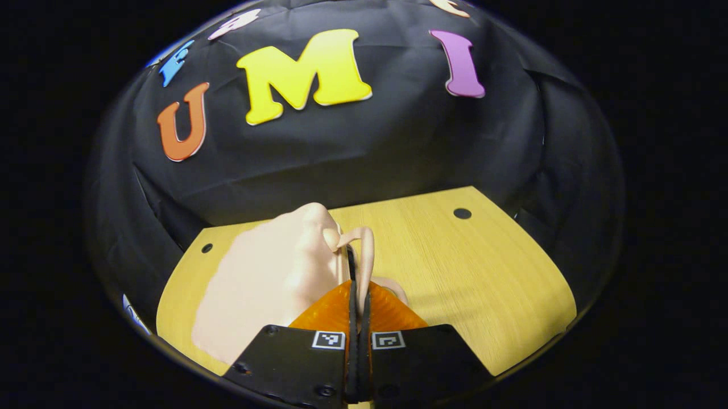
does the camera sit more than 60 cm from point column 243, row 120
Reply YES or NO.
NO
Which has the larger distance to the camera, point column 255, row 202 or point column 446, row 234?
point column 255, row 202
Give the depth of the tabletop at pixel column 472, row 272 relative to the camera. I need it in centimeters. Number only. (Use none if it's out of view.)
29.3
